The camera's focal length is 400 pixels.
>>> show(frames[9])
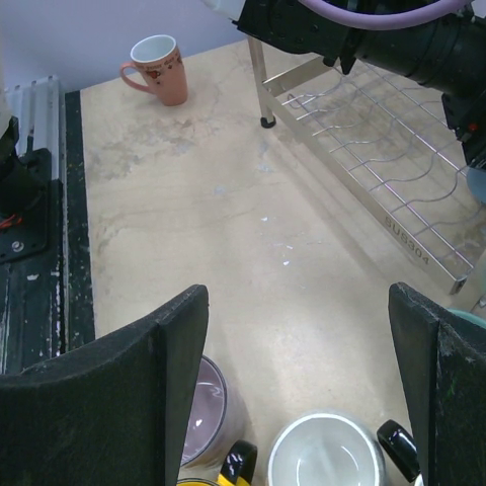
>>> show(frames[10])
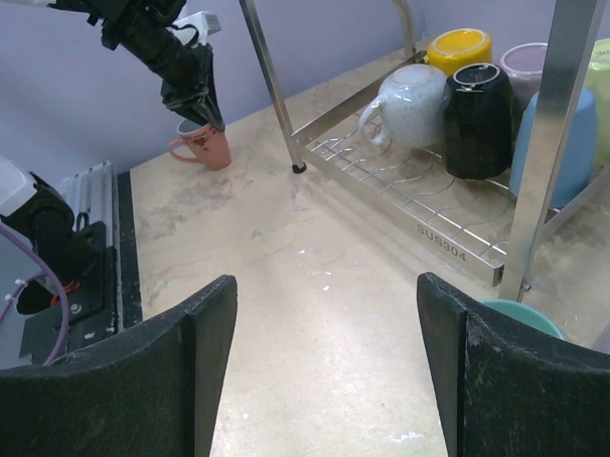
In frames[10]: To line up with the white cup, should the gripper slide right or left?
right
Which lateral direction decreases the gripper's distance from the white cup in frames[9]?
right
